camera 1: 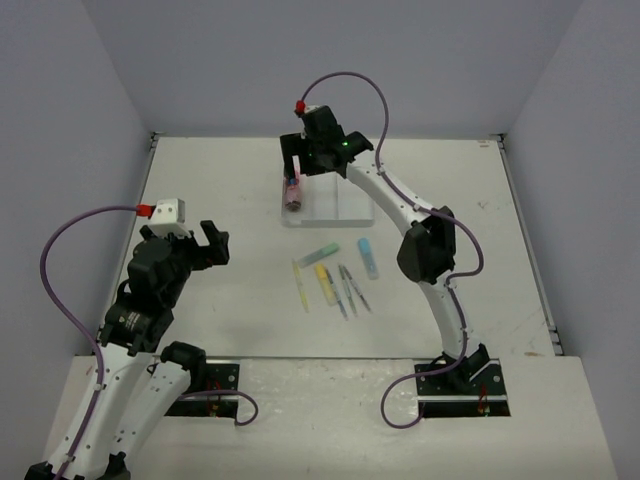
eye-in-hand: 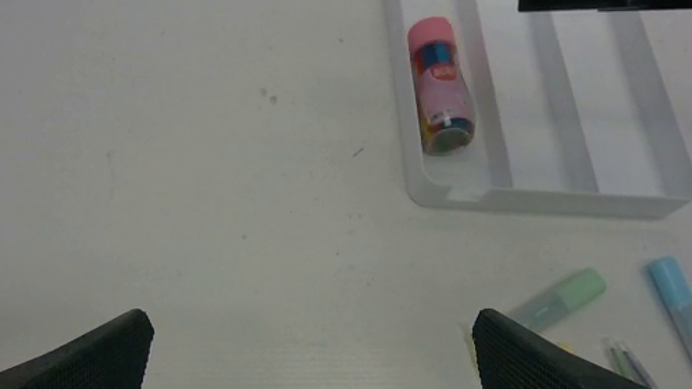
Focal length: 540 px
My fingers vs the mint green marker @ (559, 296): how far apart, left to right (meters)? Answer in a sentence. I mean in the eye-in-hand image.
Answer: In the left-right direction, the mint green marker @ (559, 296) is displaced from the claw by 0.189 metres right.
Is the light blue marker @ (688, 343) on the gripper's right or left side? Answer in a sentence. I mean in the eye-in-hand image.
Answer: Measured against the claw, the light blue marker @ (688, 343) lies right.
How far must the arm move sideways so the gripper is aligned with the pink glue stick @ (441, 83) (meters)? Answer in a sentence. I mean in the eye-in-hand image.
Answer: The sideways correction needed to align the end effector with the pink glue stick @ (441, 83) is 0.099 metres right.
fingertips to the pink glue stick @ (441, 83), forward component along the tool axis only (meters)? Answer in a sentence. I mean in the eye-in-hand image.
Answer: Projected onto the approach axis, the distance from the fingertips to the pink glue stick @ (441, 83) comes to 0.327 metres.
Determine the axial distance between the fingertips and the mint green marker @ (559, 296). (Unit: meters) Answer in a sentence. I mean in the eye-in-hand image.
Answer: In the gripper's forward direction, the gap from the tips to the mint green marker @ (559, 296) measures 0.183 metres.
